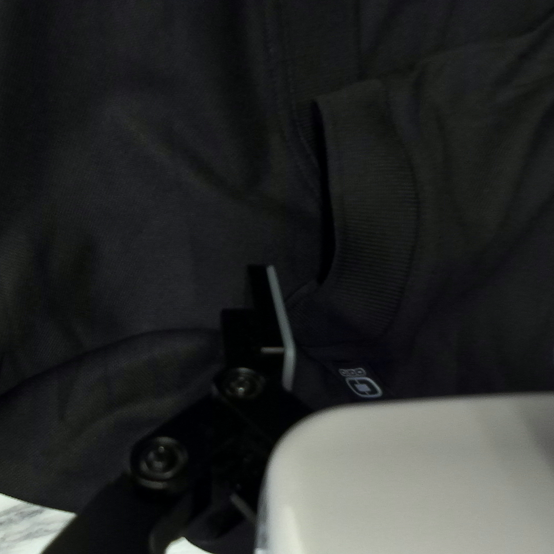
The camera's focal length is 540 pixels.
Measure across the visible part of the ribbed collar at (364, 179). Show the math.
Real size ≈ 9.7 cm
Edges: (345, 342), (377, 81)
Size in the image = √((377 - 345)² + (342 - 81)²) = 263 px
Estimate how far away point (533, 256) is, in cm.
23.8
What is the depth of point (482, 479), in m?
0.07
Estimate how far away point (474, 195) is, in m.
0.20
